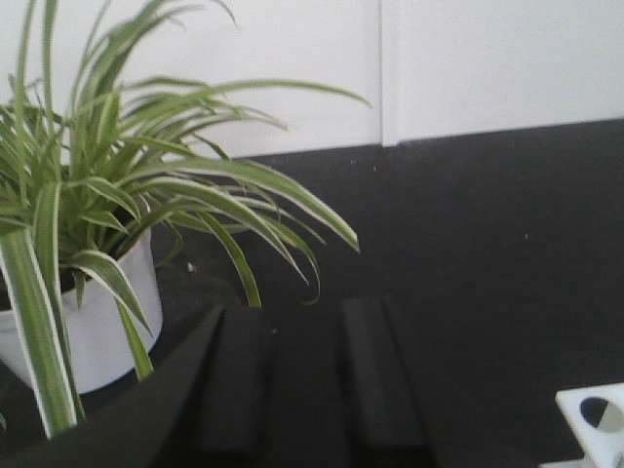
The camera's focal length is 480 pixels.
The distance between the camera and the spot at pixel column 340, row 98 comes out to 742 mm.
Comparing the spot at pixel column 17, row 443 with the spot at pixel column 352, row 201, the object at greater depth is the spot at pixel column 352, row 201.
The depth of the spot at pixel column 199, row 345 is 94 mm.
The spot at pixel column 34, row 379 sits 253 mm from the camera.
